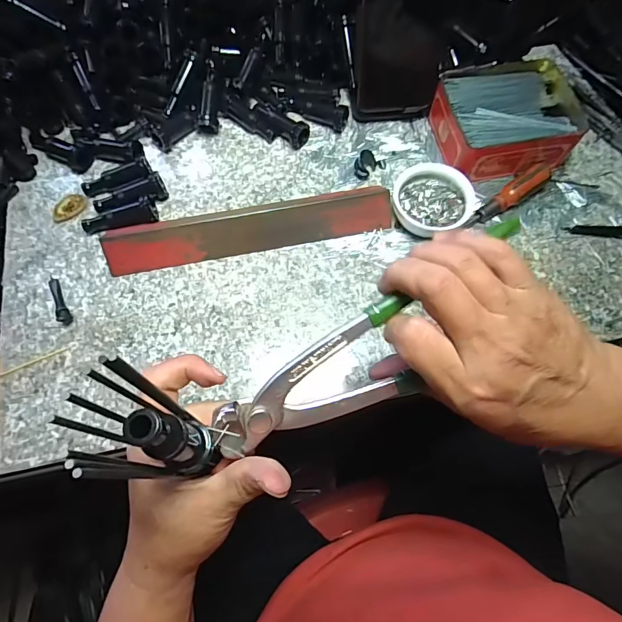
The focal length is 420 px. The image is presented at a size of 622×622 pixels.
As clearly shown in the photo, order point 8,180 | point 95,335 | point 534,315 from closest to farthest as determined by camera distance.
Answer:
1. point 534,315
2. point 95,335
3. point 8,180

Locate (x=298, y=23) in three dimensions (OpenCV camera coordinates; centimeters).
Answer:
(-1.3, -30.2, 43.7)

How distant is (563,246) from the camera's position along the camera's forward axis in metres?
0.395

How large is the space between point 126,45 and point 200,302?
0.277 m

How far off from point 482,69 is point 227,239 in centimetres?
30.8

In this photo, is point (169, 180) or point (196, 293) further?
point (169, 180)

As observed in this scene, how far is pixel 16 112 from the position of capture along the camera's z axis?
418 mm

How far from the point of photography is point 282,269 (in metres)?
0.381

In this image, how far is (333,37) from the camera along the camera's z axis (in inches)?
17.17

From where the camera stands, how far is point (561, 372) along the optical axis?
7.88 inches

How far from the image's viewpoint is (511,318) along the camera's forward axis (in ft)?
0.638

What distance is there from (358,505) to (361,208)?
41.7 cm

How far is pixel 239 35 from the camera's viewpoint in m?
0.459

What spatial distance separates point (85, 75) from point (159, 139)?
98 millimetres

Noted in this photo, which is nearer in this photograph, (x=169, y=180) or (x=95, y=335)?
(x=95, y=335)

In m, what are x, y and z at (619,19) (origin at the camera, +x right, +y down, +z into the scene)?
(0.320, -0.301, 0.430)

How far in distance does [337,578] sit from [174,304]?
26.5 centimetres

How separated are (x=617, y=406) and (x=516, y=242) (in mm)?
227

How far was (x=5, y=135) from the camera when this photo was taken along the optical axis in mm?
411

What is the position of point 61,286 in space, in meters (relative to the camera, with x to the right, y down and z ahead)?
(-0.224, -0.022, 0.373)

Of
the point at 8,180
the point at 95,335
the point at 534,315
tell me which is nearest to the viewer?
the point at 534,315

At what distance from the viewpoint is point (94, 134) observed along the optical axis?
0.422 m

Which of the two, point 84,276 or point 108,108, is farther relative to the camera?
point 108,108
